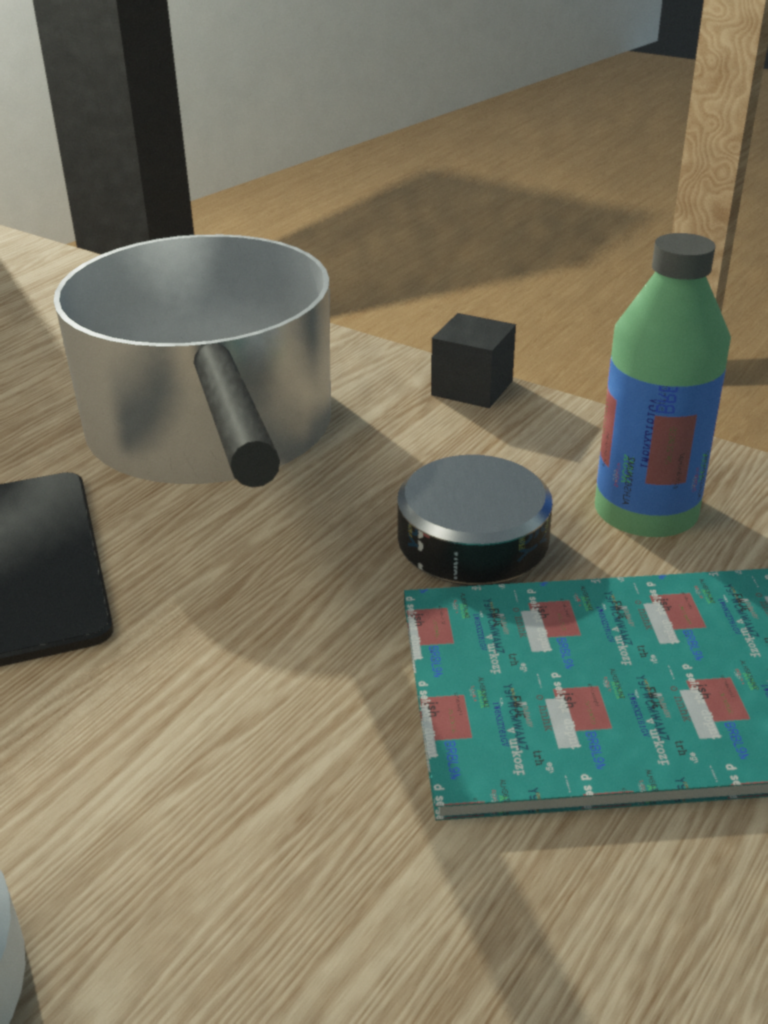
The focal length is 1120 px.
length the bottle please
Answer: 6.6 inches
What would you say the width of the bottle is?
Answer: 2.3 inches
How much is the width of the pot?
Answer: 6.3 inches
